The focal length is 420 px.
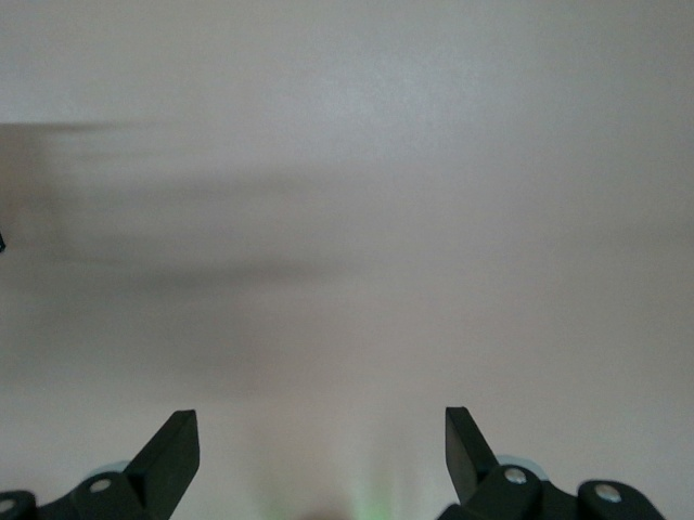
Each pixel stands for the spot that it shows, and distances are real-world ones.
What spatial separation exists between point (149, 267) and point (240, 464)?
1.126ft

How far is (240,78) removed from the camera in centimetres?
50.0

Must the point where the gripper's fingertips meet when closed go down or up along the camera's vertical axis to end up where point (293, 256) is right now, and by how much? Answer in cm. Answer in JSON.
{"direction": "up", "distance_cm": 6.7}

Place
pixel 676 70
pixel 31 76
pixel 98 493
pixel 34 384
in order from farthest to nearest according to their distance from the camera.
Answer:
1. pixel 34 384
2. pixel 676 70
3. pixel 31 76
4. pixel 98 493

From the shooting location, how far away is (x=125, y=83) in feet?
1.621

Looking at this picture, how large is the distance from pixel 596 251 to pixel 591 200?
75 mm

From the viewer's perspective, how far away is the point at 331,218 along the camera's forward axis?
1.819 ft

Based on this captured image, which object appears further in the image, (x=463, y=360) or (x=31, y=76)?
(x=463, y=360)

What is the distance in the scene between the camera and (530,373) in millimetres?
642

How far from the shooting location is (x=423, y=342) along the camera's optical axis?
616 mm

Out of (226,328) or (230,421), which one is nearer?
(226,328)

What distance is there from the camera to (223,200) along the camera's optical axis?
0.540 m

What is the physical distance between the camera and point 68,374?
59.8 cm

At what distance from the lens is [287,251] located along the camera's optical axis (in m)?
0.564

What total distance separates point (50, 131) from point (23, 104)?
1.54 inches

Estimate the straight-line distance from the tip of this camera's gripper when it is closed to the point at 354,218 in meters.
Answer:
0.410

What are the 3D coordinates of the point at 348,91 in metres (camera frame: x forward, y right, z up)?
(0.511, -0.001, 0.208)

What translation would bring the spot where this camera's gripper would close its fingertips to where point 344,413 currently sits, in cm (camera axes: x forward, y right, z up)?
(48.0, 0.2, -17.3)

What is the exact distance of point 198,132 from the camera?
514 millimetres

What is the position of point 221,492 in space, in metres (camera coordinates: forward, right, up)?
(0.674, -0.207, -0.374)

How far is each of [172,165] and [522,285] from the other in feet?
1.636

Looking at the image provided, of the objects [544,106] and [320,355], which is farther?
[320,355]

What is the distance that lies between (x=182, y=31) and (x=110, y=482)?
1.686ft

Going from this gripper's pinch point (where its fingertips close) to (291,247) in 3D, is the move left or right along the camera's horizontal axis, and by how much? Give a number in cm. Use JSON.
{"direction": "left", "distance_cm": 6.7}

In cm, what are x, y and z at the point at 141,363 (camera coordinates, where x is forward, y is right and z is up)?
(60.0, -29.9, -14.7)

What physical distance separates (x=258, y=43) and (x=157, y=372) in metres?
0.465

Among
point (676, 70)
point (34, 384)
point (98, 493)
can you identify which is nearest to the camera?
point (98, 493)
